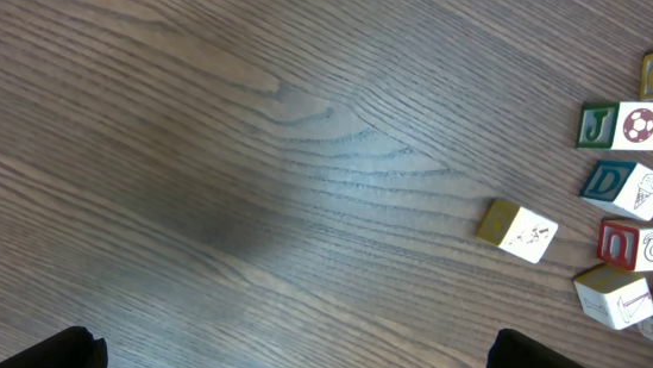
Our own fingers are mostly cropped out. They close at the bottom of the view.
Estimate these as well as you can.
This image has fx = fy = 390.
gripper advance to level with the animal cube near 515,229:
15.0 cm
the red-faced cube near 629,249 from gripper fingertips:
29.4 cm
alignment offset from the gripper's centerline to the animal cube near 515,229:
15.2 cm right, 4.7 cm down
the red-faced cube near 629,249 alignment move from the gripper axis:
24.0 cm right, 6.6 cm down
